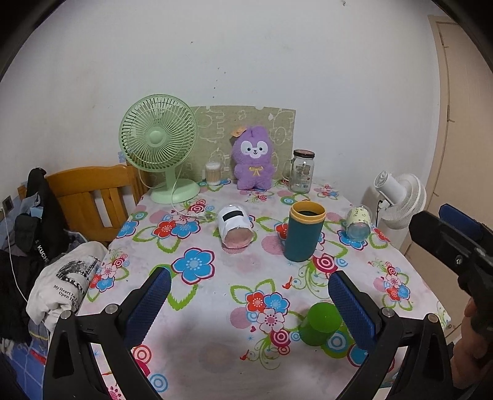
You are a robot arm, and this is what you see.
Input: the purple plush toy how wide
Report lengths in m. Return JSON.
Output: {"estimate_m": 0.124}
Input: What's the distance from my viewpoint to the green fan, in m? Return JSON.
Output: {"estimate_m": 0.399}
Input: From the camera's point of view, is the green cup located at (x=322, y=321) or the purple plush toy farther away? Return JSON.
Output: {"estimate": "purple plush toy"}
